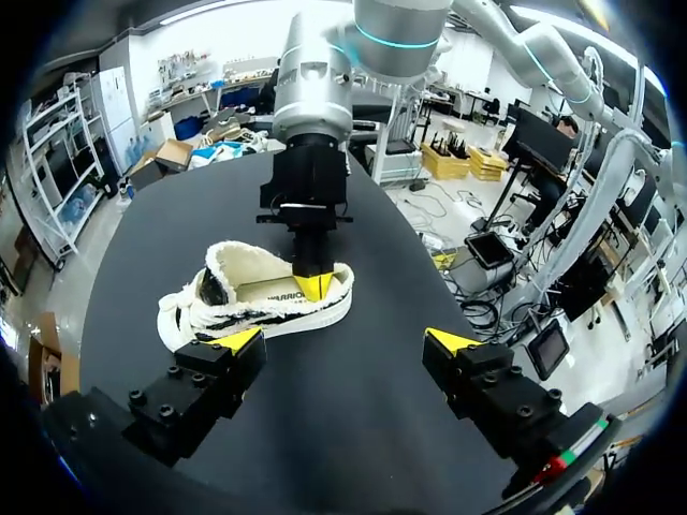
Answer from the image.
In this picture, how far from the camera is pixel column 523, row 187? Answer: It's 2.284 m away.
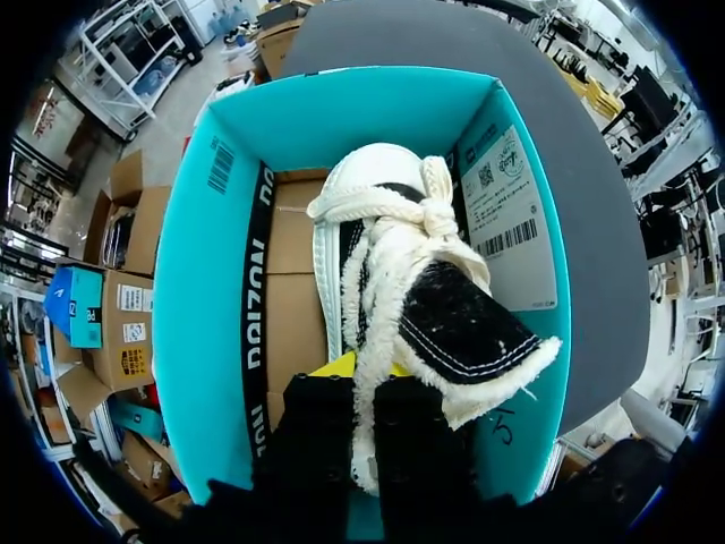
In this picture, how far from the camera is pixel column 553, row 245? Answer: It's 0.092 m away.
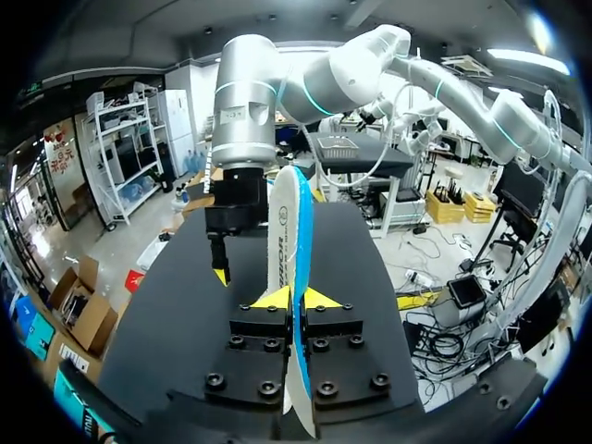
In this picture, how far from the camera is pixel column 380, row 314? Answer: It's 0.349 m away.
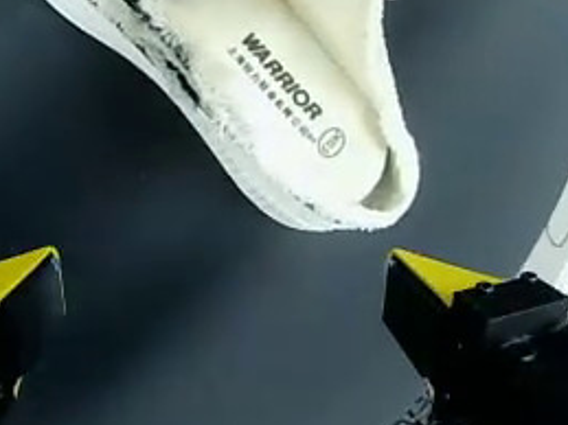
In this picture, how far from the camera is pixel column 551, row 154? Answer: It's 0.335 m away.
